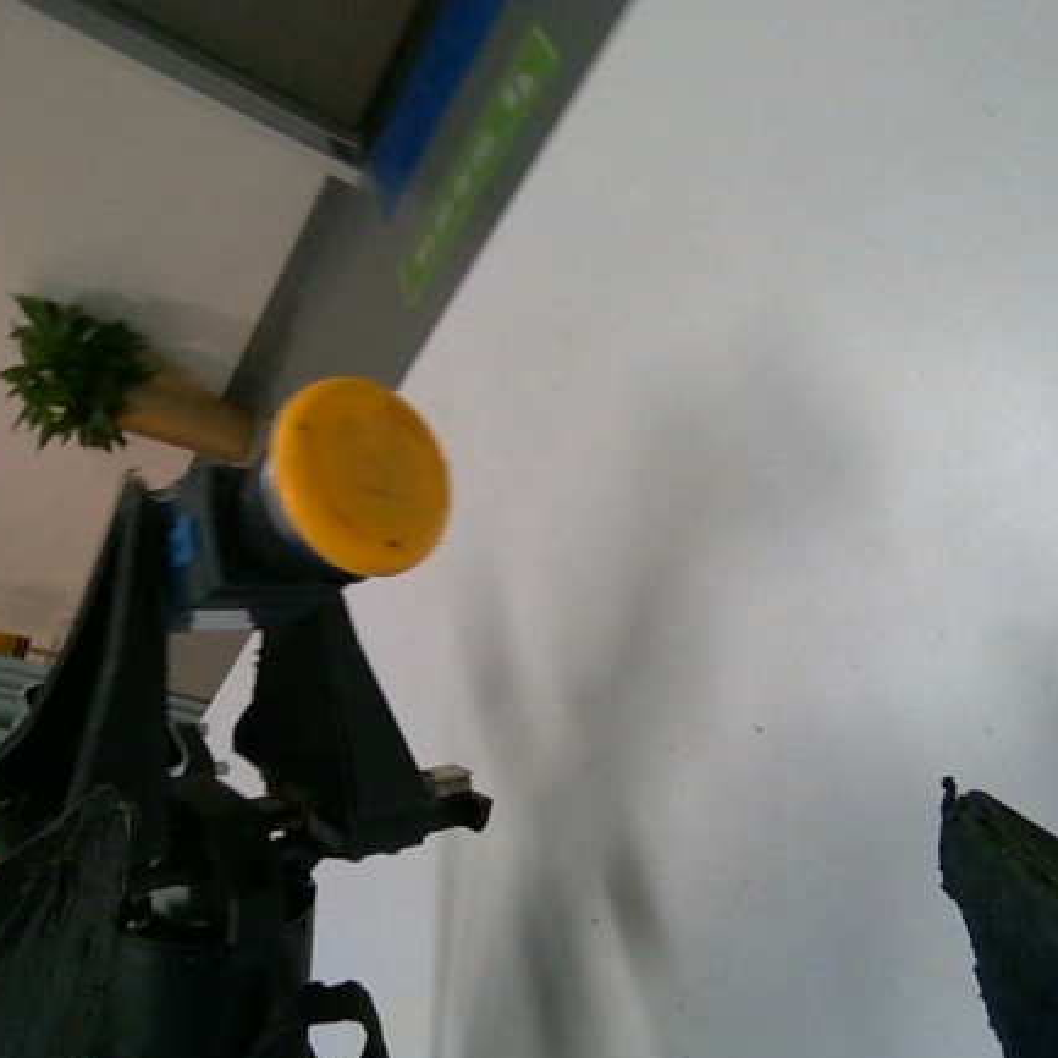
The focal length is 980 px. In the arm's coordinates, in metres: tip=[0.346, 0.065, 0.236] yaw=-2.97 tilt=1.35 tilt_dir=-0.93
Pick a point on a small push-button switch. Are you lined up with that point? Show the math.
Small push-button switch: pixel (357, 477)
Spot straight below the gripper: right of the image
Offset right in the image ≈ -0.047 m
Offset up in the image ≈ 0.074 m
Image right, in the arm's axes = (cos(yaw), sin(yaw)) = (cos(-2.97), sin(-2.97)) = (-0.985, -0.171)
Image up, in the arm's axes = (-sin(yaw), cos(yaw)) = (0.171, -0.985)
Move = offset right × image right + offset up × image up = -0.047 × (-0.985, -0.171) + 0.074 × (0.171, -0.985) = (0.059, -0.065) m
Target = tip + move = (0.346, 0.065) + (0.059, -0.065) = (0.405, 0.000) m
Length of the move = √(0.059² + (-0.065)²) = 0.088 m
Lined up (within 0.02 m)? 0.088 ≥ 0.02, so no
